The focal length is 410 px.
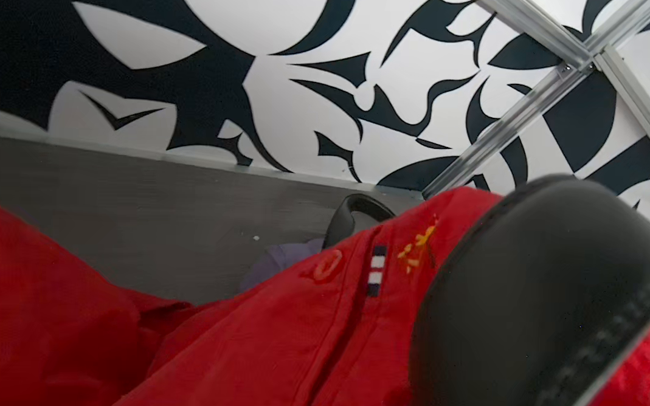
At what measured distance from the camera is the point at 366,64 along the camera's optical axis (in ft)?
1.945

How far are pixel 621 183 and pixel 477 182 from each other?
29.6 centimetres

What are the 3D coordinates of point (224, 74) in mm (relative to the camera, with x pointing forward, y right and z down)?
(565, -119, -153)

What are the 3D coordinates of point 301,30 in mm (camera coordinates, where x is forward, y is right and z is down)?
(530, -23, -202)

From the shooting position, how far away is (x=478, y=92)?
685 mm

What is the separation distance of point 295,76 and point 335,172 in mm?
234

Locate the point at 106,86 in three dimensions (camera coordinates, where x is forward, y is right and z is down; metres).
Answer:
(0.546, -0.241, -0.126)

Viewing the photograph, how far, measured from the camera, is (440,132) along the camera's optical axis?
2.487 ft

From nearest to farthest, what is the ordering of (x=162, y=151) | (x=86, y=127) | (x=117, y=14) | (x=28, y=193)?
(x=117, y=14), (x=28, y=193), (x=86, y=127), (x=162, y=151)

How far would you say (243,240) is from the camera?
0.615 meters

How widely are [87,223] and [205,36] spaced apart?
237 mm

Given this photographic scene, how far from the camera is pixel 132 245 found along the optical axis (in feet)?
1.774

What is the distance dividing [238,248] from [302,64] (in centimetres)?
25.1

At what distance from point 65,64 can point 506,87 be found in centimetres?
62.1

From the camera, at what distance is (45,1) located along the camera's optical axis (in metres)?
0.462

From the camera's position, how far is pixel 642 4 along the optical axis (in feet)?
1.811

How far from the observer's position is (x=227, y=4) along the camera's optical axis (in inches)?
19.26

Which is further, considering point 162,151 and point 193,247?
point 162,151

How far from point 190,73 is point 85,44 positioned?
0.100m

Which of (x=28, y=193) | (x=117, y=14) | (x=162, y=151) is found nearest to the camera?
(x=117, y=14)

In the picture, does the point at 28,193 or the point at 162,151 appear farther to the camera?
the point at 162,151

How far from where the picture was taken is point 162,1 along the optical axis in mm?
477

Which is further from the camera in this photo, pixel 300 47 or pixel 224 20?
pixel 300 47
